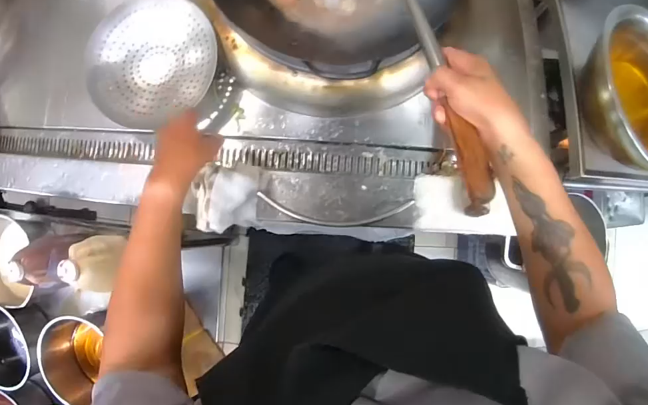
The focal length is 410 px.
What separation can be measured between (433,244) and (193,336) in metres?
0.909

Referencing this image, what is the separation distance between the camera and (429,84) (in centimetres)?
40.9

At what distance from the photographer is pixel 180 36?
69.5 centimetres

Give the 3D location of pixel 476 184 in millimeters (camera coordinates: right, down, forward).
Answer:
(141, -15, 358)

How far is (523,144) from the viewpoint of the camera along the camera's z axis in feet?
1.162

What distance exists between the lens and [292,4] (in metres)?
0.629

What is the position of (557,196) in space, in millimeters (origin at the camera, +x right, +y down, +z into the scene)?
(230, 0, 354)

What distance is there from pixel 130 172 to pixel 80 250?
0.214 metres

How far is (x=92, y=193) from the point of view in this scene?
2.220 feet

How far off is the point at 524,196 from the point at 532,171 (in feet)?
0.090

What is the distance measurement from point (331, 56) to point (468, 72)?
30.2 centimetres

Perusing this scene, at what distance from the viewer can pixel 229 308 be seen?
1383 millimetres

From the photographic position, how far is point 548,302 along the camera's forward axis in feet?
1.205

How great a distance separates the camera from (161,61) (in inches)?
27.65

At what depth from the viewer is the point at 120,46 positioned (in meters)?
0.676

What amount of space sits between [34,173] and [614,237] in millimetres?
1720

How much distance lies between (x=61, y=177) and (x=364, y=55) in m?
0.605

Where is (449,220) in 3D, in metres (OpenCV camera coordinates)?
(0.218, 0.035, 0.692)
